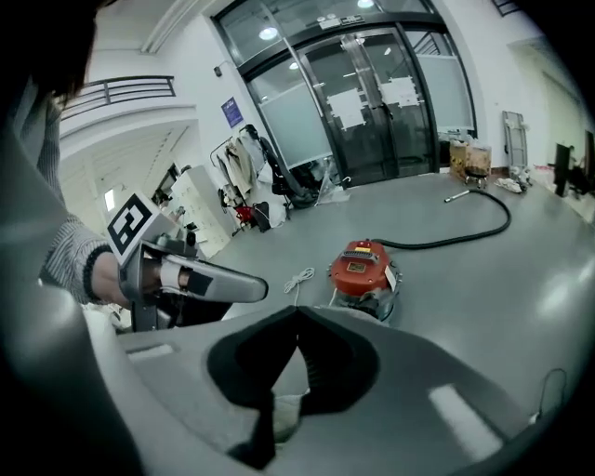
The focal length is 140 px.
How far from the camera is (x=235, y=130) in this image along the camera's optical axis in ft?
6.103

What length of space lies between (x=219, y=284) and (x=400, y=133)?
2.739 m

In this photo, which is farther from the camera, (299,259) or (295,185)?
(295,185)

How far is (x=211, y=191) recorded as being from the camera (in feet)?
8.505

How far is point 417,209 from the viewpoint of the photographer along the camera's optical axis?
120.2cm

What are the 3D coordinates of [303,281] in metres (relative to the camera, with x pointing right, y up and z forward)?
(0.048, -0.348, 1.085)

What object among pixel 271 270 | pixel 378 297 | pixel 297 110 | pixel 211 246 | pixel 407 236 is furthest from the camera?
pixel 211 246

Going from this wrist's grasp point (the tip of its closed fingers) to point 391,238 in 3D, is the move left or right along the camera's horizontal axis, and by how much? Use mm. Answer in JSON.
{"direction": "right", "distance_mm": 811}

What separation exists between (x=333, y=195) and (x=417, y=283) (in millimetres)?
1703

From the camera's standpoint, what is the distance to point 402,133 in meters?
1.560

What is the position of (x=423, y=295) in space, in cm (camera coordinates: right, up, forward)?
(73.1, -33.6, 61.8)

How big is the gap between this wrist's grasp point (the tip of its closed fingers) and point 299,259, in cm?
122.3

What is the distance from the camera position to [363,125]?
168.5 centimetres

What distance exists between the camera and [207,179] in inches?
98.89

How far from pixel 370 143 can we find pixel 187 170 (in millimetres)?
3273

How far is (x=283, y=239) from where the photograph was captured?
1752 mm

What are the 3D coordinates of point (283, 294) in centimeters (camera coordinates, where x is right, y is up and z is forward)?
(-11.3, -44.6, 105.4)

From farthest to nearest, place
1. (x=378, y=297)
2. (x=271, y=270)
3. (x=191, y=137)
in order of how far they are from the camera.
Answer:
1. (x=191, y=137)
2. (x=271, y=270)
3. (x=378, y=297)

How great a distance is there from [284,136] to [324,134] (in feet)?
2.216

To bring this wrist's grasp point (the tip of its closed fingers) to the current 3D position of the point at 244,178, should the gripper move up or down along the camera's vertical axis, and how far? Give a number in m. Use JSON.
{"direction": "up", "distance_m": 0.941}

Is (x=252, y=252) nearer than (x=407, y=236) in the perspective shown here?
No

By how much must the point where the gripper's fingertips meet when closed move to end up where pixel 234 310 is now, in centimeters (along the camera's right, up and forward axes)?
(-53.8, -57.9, 97.8)

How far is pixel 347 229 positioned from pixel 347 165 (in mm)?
1375

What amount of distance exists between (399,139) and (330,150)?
3.690ft

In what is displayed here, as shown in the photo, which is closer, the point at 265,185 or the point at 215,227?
the point at 265,185

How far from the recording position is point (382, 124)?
1579mm

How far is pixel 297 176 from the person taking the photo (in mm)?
2665
